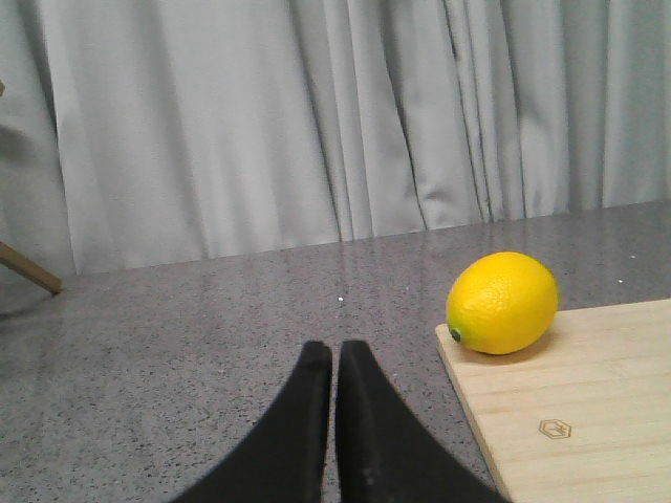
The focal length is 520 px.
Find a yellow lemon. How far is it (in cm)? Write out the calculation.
Location: (501, 304)
Opposite edges: (447, 302), (558, 302)
Span in pixels = 558 - 447 = 111 px
Actual span ≈ 7.6 cm
Depth = focal length × actual span / span in pixels = 520 × 7.6 / 111 = 35.6 cm
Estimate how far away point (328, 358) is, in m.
0.102
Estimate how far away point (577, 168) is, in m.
0.745
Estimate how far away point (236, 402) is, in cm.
38.6
